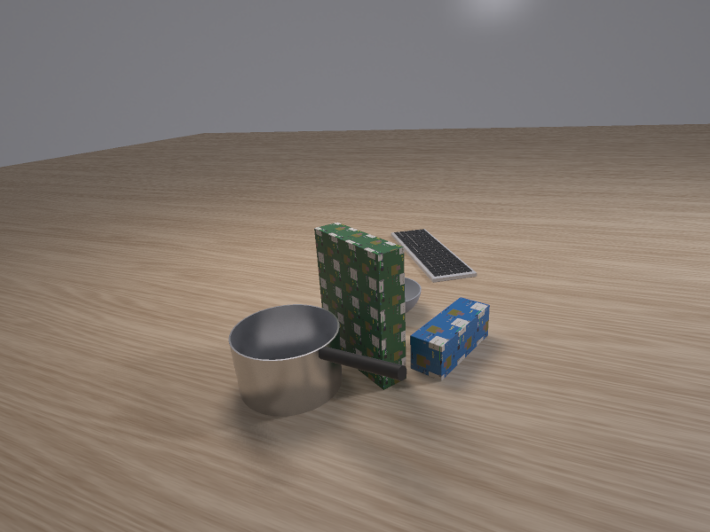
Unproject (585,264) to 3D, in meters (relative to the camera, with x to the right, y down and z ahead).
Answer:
(0.666, -0.004, 1.289)

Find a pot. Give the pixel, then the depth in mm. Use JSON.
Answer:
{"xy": [298, 374], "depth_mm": 738}

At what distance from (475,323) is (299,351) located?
36.7cm

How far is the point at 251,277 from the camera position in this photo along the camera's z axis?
1.343 m

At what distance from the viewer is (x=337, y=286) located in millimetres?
856

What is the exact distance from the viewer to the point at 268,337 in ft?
2.986

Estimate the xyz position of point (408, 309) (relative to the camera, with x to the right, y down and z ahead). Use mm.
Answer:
(124, 99, 1030)

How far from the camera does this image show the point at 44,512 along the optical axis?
2.016 feet

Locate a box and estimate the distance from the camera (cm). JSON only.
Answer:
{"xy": [449, 338], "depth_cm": 82.6}

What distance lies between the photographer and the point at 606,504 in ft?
1.885

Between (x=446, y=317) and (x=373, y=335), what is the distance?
0.607 feet

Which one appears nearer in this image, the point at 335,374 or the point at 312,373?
the point at 312,373

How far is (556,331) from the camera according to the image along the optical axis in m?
0.967

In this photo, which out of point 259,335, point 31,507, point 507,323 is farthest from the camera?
point 507,323

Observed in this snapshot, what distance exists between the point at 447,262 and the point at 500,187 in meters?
1.092

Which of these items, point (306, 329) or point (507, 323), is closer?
point (306, 329)

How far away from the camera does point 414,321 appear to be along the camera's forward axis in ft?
3.420

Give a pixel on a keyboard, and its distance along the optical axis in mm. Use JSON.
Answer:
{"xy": [432, 256], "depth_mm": 1371}

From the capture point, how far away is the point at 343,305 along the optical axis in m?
0.855

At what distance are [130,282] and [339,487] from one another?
3.385 feet
